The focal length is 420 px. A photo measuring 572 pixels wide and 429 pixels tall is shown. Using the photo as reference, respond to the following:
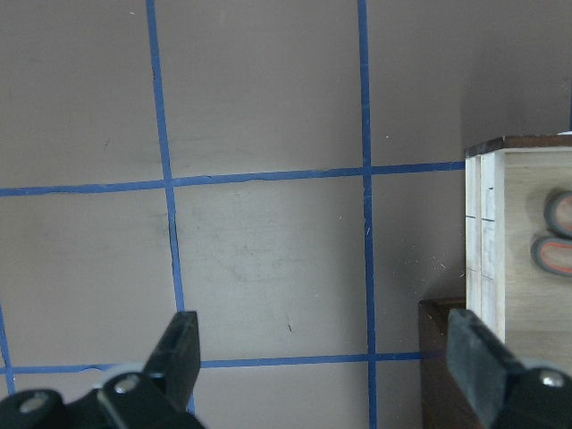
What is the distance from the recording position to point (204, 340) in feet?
1.744

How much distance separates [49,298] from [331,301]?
35.7cm

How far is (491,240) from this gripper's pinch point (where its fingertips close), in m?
0.238

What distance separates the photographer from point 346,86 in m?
0.481

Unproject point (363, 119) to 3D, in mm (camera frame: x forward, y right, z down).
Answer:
(486, 82, -110)

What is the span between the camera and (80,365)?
21.33 inches

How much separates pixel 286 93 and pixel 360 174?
0.422 ft

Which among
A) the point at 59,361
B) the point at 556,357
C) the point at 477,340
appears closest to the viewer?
the point at 477,340

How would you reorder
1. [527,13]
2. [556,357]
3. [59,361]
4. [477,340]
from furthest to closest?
[59,361]
[527,13]
[556,357]
[477,340]

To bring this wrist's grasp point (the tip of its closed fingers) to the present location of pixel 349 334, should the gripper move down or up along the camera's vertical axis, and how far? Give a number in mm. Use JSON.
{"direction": "down", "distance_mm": 114}

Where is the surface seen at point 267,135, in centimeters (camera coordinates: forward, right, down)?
(49.1, -3.0, -9.2)

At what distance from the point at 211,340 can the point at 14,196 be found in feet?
0.985

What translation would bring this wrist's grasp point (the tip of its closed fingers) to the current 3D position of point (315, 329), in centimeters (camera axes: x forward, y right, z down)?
(36.6, 1.7, 10.7)

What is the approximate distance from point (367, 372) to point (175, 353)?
464mm

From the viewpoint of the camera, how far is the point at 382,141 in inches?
19.25

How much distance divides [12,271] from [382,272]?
1.522 ft

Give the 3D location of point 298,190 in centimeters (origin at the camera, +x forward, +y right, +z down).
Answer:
(50.0, 0.7, -2.7)

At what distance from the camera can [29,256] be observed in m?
0.521

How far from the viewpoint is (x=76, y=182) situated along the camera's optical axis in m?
0.505

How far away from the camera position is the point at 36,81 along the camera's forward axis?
48.8cm

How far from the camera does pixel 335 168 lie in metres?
0.495

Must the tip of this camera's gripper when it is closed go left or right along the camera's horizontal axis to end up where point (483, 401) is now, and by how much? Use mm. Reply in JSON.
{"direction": "right", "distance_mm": 41}

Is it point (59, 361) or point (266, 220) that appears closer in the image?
point (266, 220)

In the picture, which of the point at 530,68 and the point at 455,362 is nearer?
the point at 455,362

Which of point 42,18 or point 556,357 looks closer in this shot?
point 556,357

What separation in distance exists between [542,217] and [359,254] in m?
0.200

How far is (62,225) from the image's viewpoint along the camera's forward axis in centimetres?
51.4
